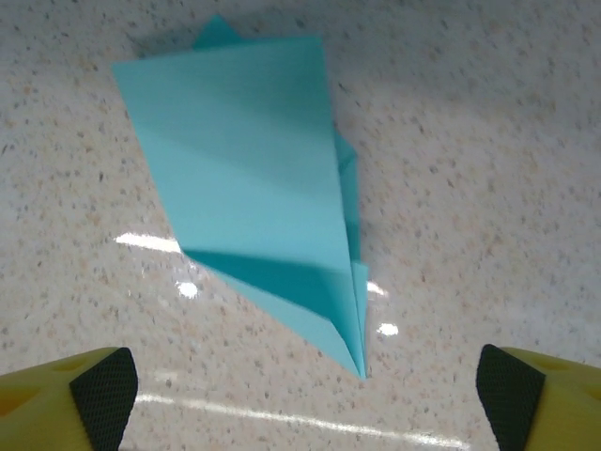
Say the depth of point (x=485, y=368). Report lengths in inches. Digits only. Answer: 3.5
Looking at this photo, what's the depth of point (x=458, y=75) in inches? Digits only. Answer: 6.7
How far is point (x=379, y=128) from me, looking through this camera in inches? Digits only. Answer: 7.0
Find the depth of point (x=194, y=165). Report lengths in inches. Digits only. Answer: 6.6
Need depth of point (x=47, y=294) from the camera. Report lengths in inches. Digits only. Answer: 8.3
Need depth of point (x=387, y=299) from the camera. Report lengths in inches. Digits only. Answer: 8.2
